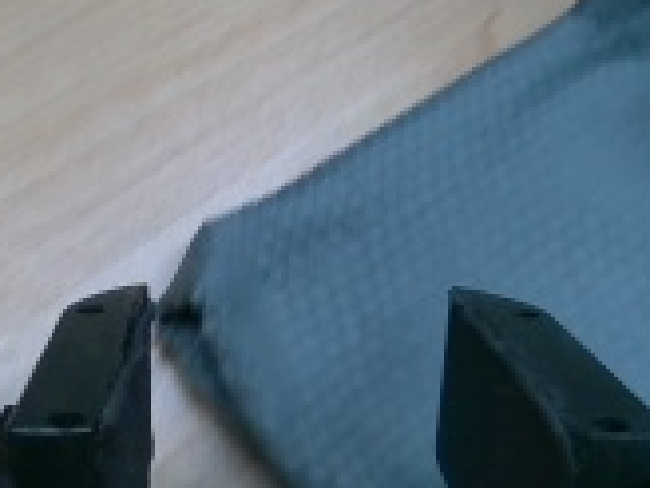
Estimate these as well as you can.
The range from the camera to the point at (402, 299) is 5 in.
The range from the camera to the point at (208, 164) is 6 in.
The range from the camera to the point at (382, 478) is 4 in.
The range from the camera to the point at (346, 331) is 4 in.
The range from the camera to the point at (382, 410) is 4 in.
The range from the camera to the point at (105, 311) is 3 in.
